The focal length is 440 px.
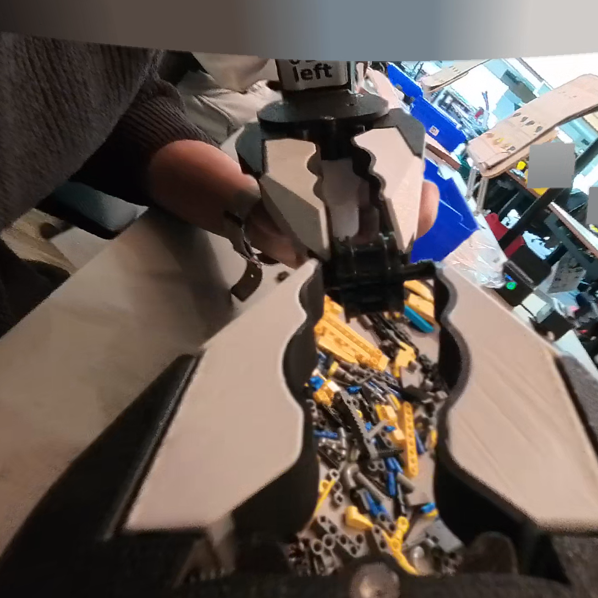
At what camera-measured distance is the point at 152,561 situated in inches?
2.47

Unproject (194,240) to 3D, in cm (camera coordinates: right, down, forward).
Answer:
(-8.3, -4.8, 39.8)

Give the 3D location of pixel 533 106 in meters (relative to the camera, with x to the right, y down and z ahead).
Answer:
(0.776, -0.638, 1.359)

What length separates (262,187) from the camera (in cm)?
19.6

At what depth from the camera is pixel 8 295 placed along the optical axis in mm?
353

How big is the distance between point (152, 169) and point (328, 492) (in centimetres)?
28.6

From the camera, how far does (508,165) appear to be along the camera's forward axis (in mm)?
1203

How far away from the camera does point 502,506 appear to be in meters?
0.060

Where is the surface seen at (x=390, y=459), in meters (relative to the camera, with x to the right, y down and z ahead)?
(0.067, 0.116, 0.309)

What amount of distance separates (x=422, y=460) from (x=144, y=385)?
0.205 metres

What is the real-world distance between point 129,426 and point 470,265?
2.339ft

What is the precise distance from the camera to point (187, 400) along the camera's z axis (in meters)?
0.088

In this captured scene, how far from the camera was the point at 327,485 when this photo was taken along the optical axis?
10.32 inches

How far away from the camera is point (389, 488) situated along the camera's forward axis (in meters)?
0.290

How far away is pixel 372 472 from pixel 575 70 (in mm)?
5564

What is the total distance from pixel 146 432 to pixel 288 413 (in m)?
0.024

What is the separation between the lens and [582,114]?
114.1cm
